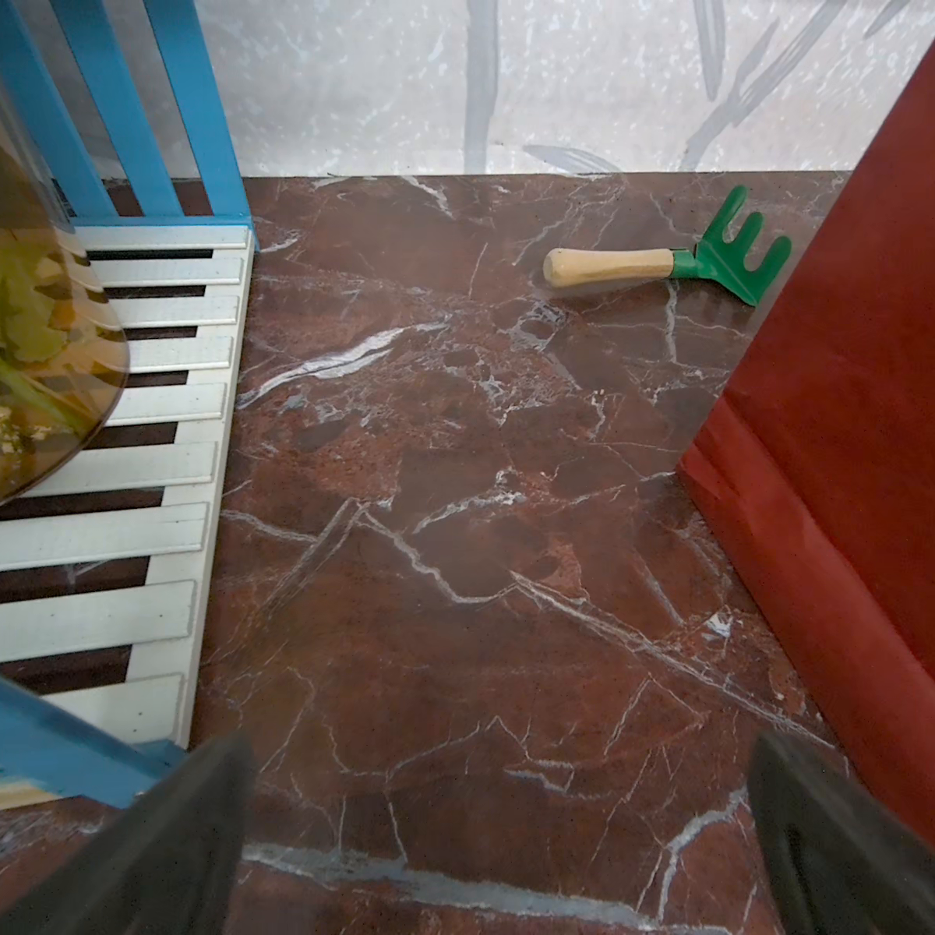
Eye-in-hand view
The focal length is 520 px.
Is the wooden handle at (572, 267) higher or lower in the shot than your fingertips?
In the shot, the wooden handle at (572, 267) appears higher than the fingertips.
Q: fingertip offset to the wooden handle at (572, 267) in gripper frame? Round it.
The three-part move needed to put the fingertips on the wooden handle at (572, 267) is 0.05m right, 0.04m up and 0.28m forward.
